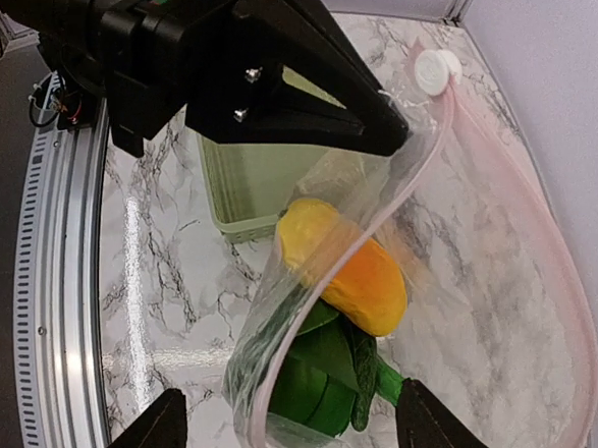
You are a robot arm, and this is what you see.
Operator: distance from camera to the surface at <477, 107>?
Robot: ~56.0 cm
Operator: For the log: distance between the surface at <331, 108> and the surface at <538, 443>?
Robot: ~56.2 cm
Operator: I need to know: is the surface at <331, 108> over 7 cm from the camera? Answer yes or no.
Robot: yes
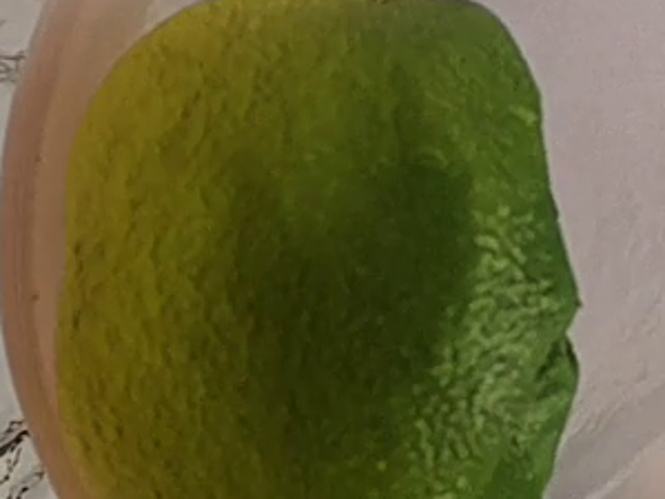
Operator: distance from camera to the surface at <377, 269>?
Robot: ~7.3 cm
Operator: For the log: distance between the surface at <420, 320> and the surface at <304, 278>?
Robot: ~1.2 cm
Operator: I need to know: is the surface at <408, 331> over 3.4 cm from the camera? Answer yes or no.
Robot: yes
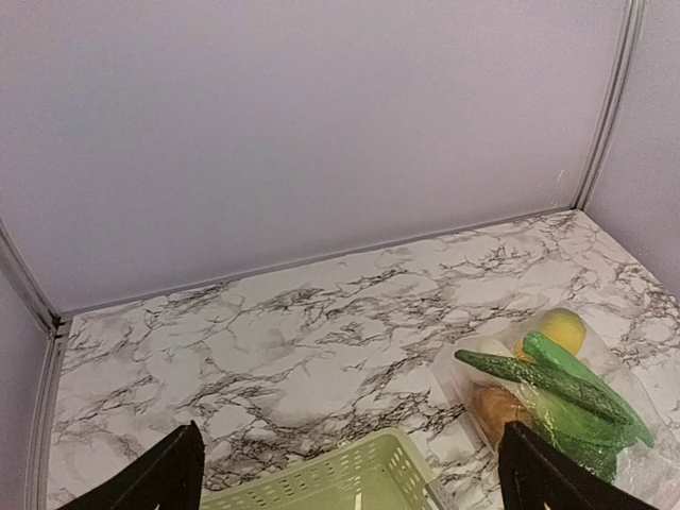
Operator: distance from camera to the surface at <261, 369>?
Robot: ~44.1 cm
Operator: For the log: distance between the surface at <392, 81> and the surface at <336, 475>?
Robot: ~50.6 cm
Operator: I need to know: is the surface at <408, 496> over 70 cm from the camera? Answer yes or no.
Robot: no
